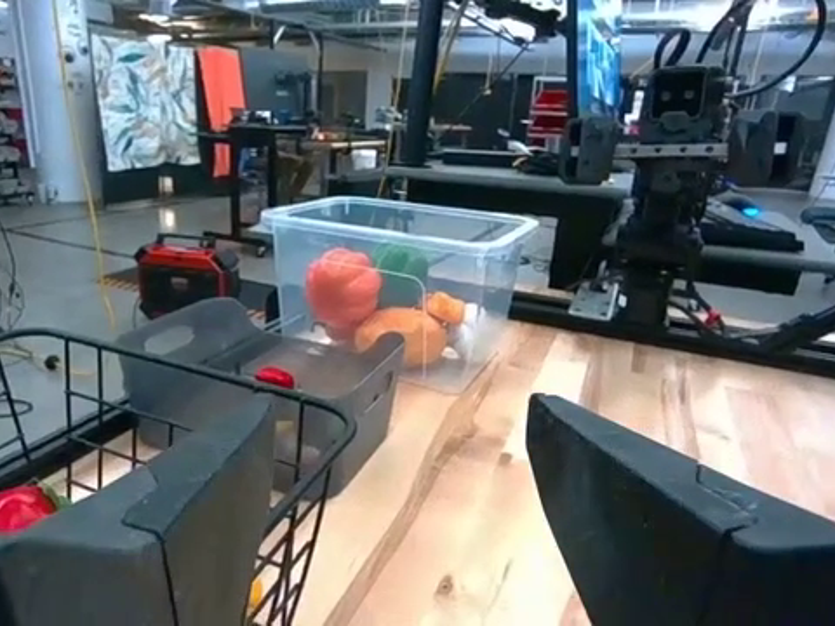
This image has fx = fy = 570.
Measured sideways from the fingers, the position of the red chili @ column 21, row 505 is 16.6 centimetres left.
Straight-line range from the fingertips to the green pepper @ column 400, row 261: 40.7 centimetres.
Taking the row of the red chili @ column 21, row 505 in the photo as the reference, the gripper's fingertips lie above it.
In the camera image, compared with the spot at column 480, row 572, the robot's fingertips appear higher.
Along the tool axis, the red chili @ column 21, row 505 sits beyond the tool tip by 12.0 centimetres.
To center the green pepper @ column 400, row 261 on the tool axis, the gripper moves 3.2 centimetres right and 7.0 centimetres down.
